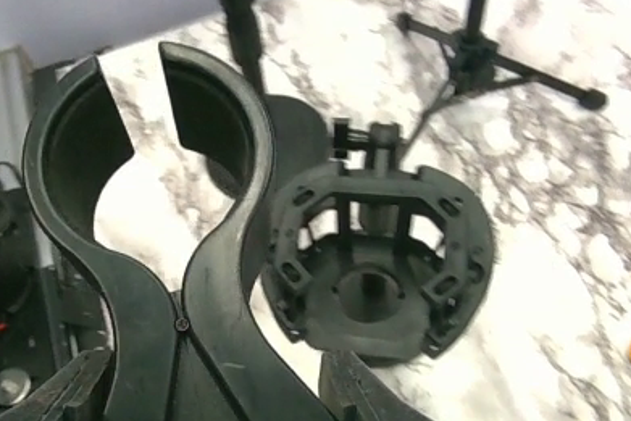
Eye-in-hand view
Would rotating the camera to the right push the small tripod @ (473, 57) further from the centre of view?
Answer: no
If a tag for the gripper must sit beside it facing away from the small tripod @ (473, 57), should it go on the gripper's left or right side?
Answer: left
